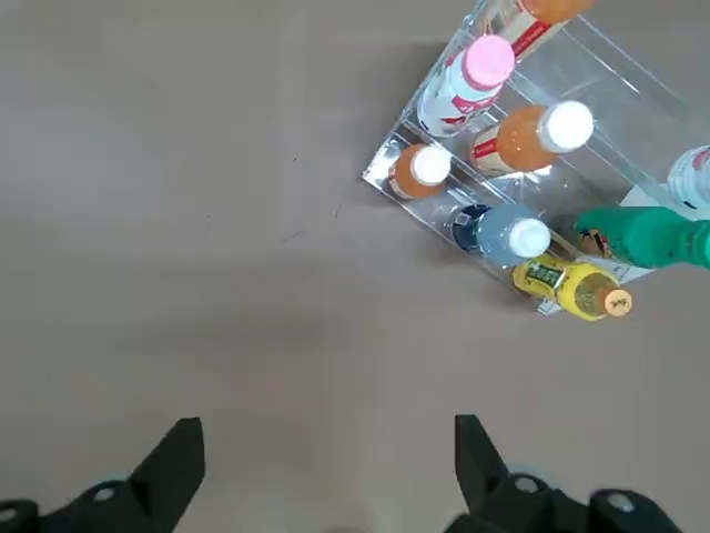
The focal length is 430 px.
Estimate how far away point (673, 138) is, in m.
0.452
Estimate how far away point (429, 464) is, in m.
0.700
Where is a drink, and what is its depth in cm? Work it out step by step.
Location: (528, 139)
Opposite edges: (521, 107), (541, 166)
Span in the image = √((541 − 521)² + (166 − 107)²) = 62 px
Actual span ≈ 5.8 cm
Depth = focal length × actual span / span in the image = 430 × 5.8 / 62 = 40.2 cm
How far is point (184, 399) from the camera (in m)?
0.684
